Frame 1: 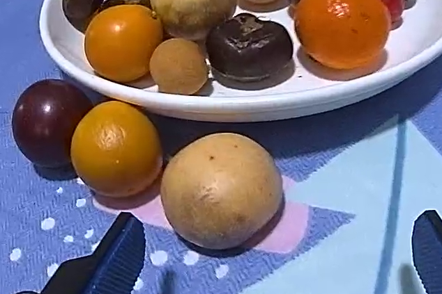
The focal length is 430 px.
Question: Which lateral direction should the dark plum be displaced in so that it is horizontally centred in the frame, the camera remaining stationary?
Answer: right

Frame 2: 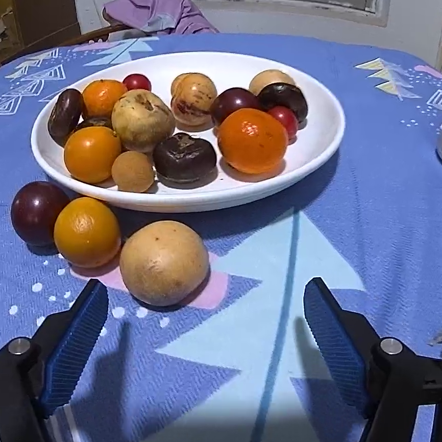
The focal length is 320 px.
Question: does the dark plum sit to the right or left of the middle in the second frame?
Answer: left

